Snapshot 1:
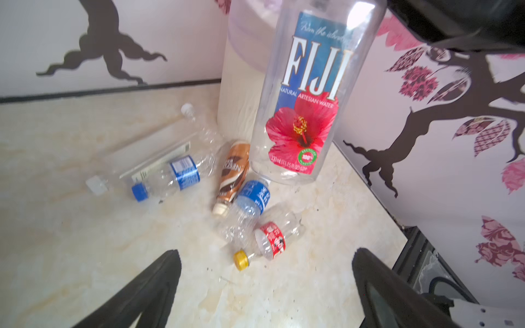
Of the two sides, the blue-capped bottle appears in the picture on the left.
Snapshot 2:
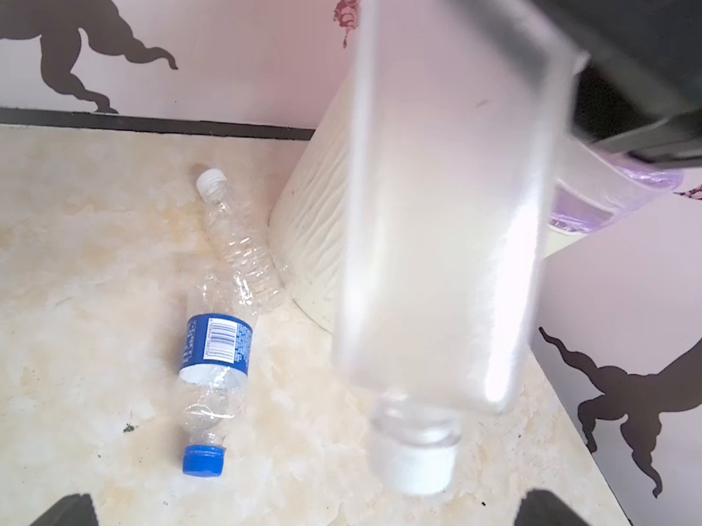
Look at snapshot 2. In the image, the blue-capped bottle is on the left.
